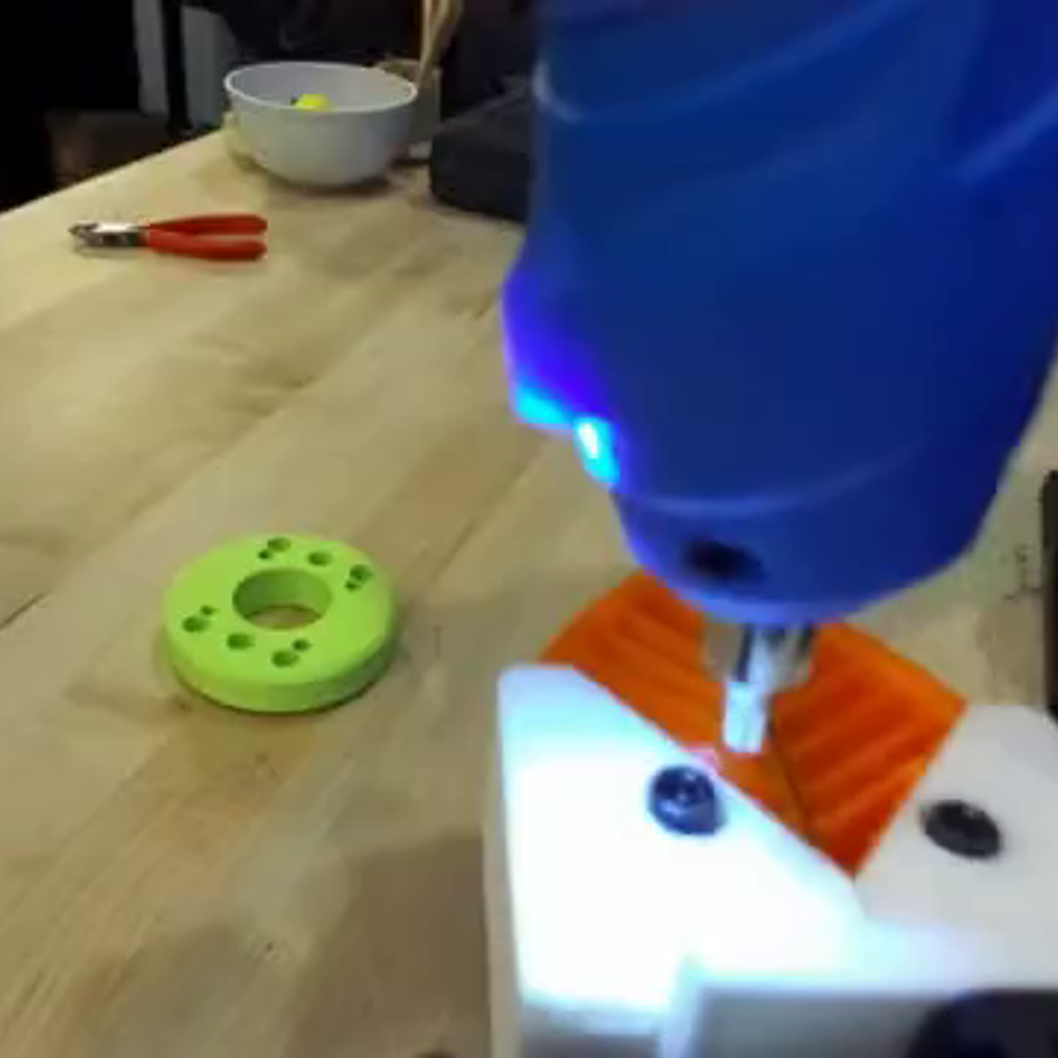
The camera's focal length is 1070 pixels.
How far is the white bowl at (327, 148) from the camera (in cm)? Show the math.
Real span ≈ 13.2 cm
Edges: (239, 124), (409, 124)
Span in the image = 409 - 239 = 170 px
Distance = focal length * real span / span in the image = 1070 * 13.2 / 170 = 83.1 cm
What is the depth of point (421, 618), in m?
0.437
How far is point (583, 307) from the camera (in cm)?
8.2
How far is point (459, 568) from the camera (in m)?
0.467
